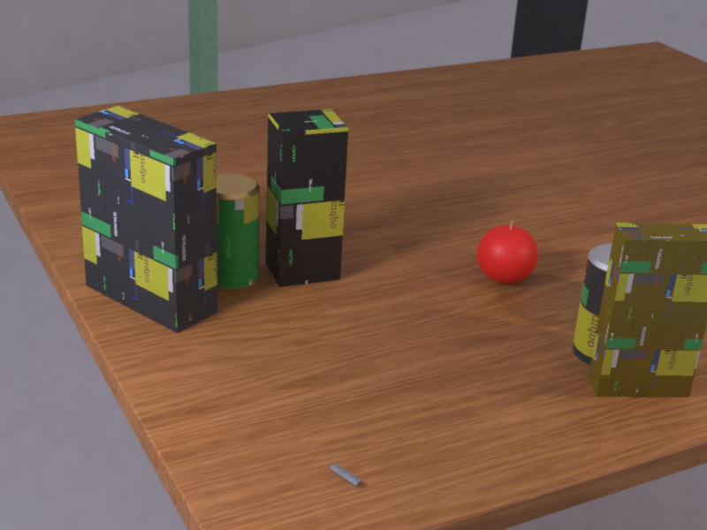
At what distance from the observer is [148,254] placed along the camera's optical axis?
118.5 cm

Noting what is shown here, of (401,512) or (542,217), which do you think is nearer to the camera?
(401,512)

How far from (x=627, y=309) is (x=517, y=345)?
0.528 ft

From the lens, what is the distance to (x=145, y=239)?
117.9cm

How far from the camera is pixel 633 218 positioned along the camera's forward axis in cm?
152.2

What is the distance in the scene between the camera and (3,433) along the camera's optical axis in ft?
7.980

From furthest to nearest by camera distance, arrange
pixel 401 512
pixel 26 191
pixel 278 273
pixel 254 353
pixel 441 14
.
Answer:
pixel 441 14 > pixel 26 191 > pixel 278 273 > pixel 254 353 > pixel 401 512

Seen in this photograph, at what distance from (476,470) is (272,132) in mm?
455

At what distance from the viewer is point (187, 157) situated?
112.1cm

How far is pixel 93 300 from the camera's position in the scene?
1.252m

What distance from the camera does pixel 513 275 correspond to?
1.307m

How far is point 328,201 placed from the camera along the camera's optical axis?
1.270 metres

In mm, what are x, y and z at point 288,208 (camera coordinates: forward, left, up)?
(1256, 73, 64)

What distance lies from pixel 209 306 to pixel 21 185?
436 mm

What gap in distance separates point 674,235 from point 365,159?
671 mm

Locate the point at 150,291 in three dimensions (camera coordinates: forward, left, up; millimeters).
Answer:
(1204, 218, -29)

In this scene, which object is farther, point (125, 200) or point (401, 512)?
point (125, 200)

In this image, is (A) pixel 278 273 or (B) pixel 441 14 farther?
(B) pixel 441 14

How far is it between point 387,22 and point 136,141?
4461 millimetres

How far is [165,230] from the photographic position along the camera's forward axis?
1.151m

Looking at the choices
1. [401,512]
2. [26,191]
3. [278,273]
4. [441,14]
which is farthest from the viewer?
[441,14]

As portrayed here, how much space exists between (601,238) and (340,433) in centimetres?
56.1

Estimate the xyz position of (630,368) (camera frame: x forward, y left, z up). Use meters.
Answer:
(1.122, -0.278, -0.104)
